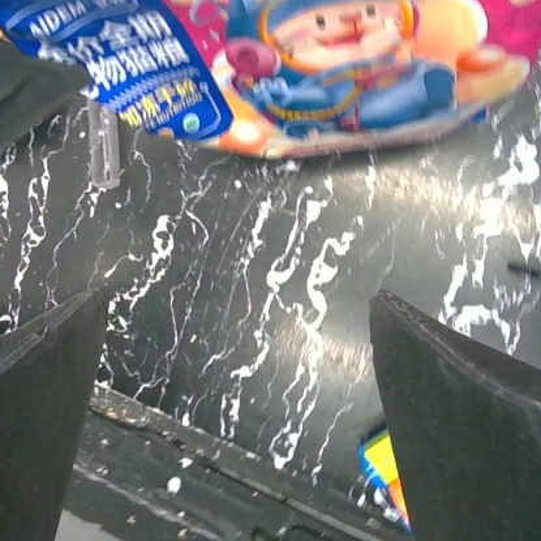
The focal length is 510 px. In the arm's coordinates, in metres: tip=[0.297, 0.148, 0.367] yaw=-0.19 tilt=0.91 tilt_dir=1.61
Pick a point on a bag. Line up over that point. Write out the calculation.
Bag: at (344, 33)
Spot straight below the gripper: (345, 259)
Gap right in the image ≈ 0.019 m
Gap up in the image ≈ 0.133 m
Image right, in the arm's axes = (cos(yaw), sin(yaw)) = (cos(-0.19), sin(-0.19)) = (0.982, -0.189)
Image up, in the arm's axes = (-sin(yaw), cos(yaw)) = (0.189, 0.982)
Move = gap right · image right + gap up · image up = 0.019 · (0.982, -0.189) + 0.133 · (0.189, 0.982) = (0.044, 0.127) m
New position = tip + move = (0.297, 0.148) + (0.044, 0.127) = (0.341, 0.275) m
Distance to move = √(0.044² + 0.127²) = 0.134 m
Lined up to begin with (within 0.02 m)? 0.134 ≥ 0.02, so no
